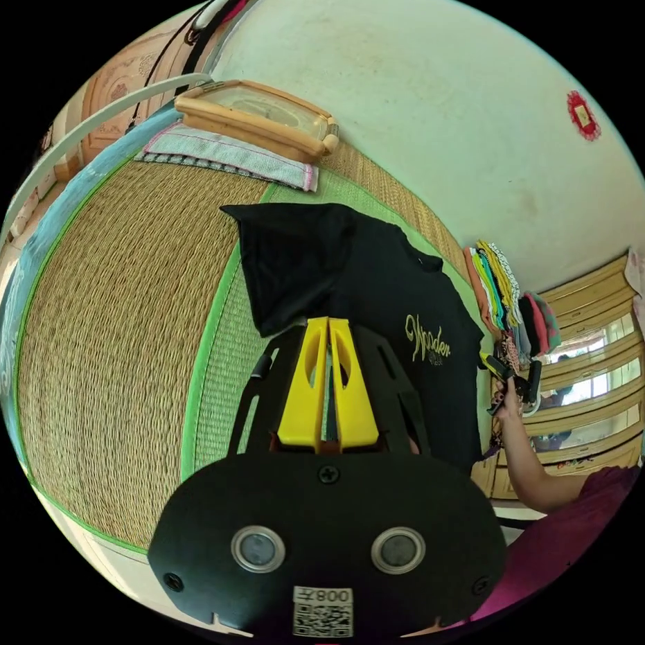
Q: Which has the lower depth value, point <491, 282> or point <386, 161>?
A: point <386, 161>
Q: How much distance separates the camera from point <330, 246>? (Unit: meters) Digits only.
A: 0.399
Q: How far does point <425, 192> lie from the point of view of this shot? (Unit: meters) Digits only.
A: 0.823
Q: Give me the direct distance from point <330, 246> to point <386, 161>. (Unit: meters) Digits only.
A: 0.737
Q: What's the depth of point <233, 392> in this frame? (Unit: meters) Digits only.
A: 0.246
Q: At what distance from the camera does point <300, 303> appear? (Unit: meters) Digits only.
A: 0.321
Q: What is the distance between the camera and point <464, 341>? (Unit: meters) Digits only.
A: 0.659
